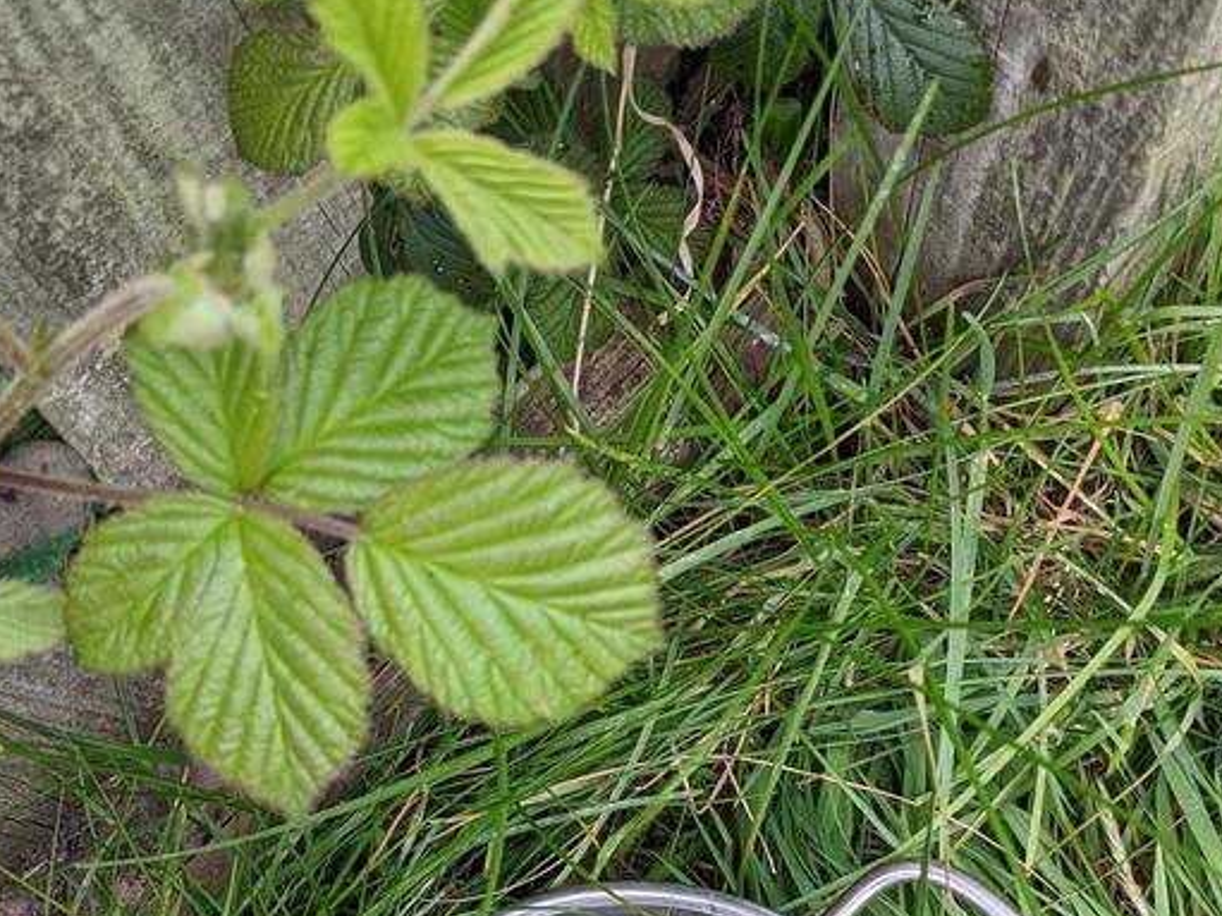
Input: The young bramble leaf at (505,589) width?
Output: Maybe 5.7 centimeters.
